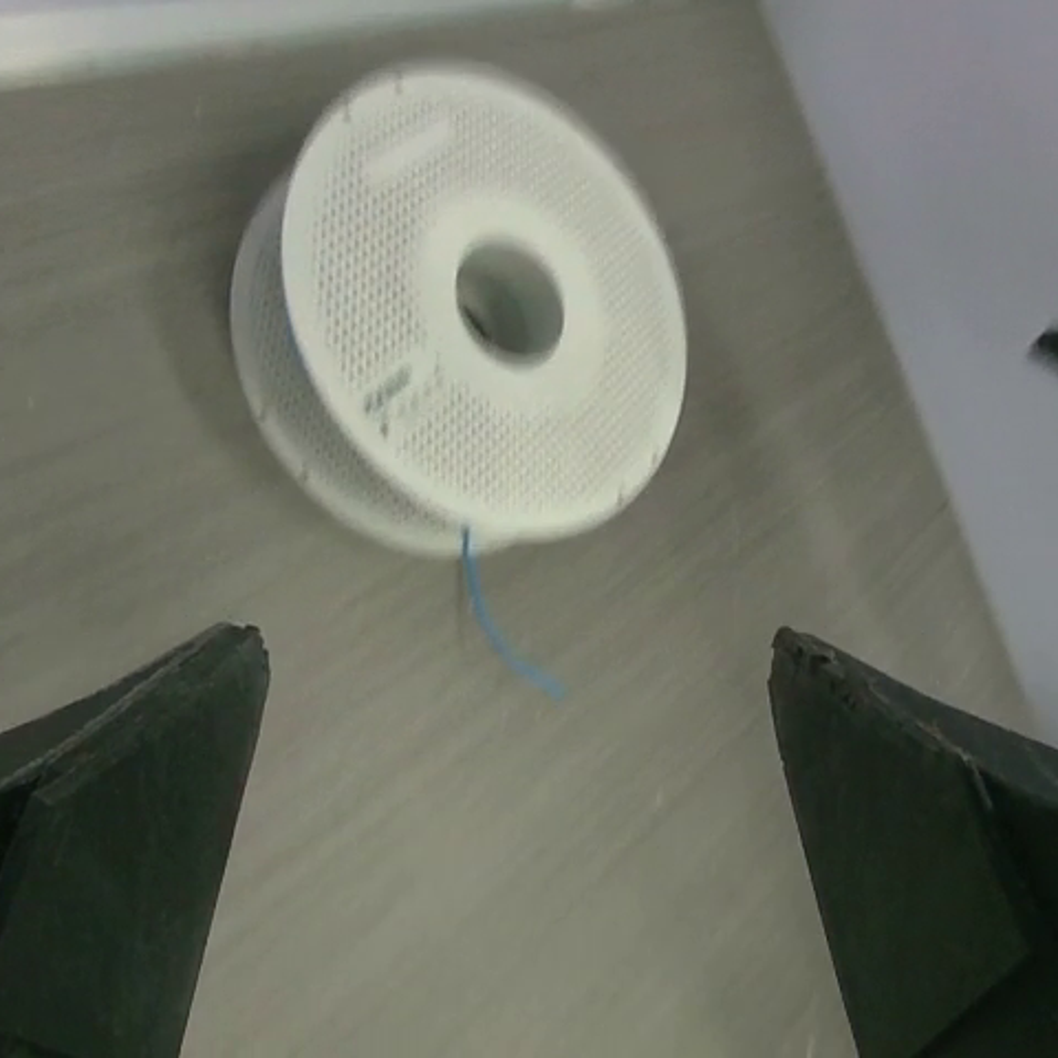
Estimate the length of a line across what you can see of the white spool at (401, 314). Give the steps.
True size ≈ 20.6 cm
Edge pixels: (233, 340), (673, 272)
Size in the image = √((673 - 233)² + (340 - 272)²) = 445 px
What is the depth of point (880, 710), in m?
0.103
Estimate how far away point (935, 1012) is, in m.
0.089
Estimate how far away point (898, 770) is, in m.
0.098
